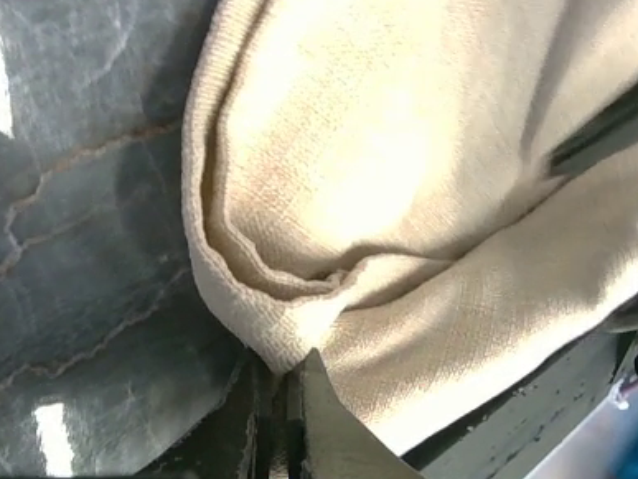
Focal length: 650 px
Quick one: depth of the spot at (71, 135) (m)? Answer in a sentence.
From the lens, the spot at (71, 135) is about 0.095 metres away.
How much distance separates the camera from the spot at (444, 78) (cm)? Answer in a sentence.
Seen from the camera, the spot at (444, 78) lies at a depth of 15.6 centimetres.
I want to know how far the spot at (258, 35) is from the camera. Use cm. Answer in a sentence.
The camera sees the spot at (258, 35) at a depth of 10.8 centimetres.
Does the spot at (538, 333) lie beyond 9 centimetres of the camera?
yes
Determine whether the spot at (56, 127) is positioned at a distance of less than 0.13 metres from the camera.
yes
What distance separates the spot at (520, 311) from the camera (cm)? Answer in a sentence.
In this image, the depth of the spot at (520, 311) is roughly 18.6 centimetres.
